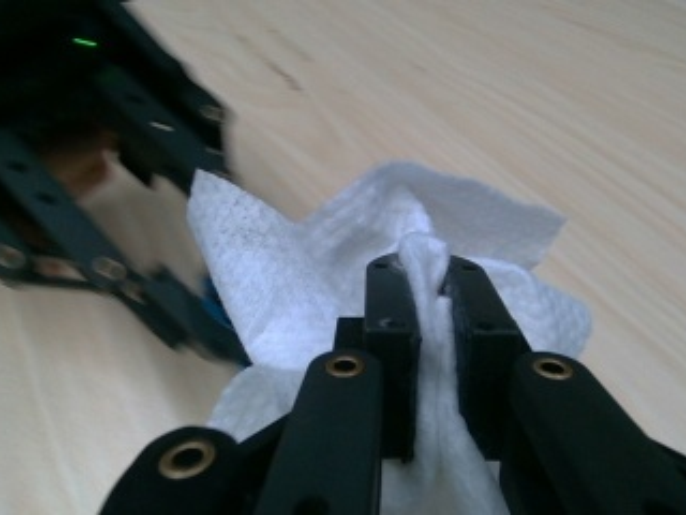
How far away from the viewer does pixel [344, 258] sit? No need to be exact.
132 mm

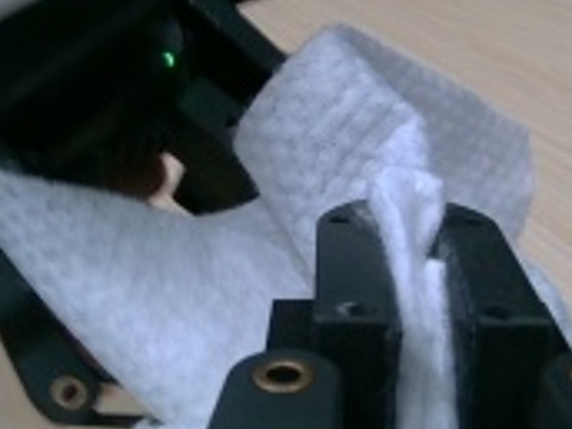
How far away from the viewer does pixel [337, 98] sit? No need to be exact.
115 mm

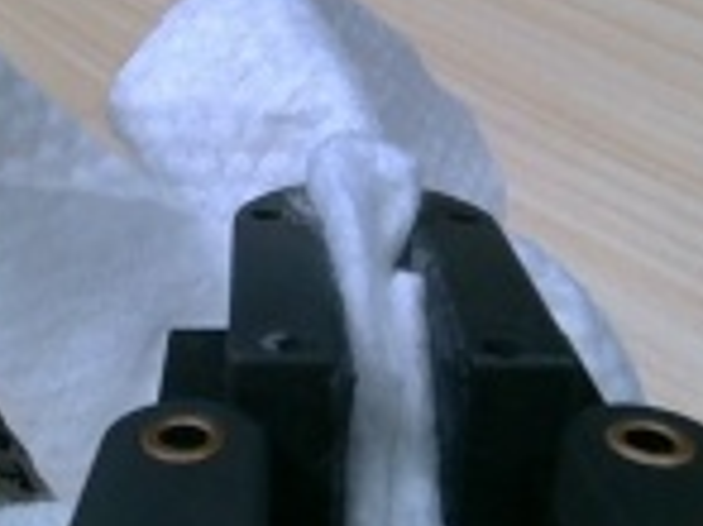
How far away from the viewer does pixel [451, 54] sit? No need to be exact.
259 mm

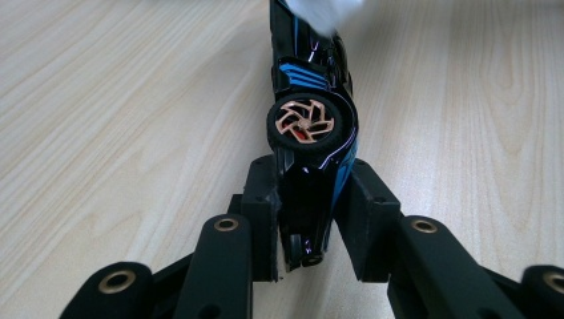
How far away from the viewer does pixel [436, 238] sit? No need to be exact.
66 mm

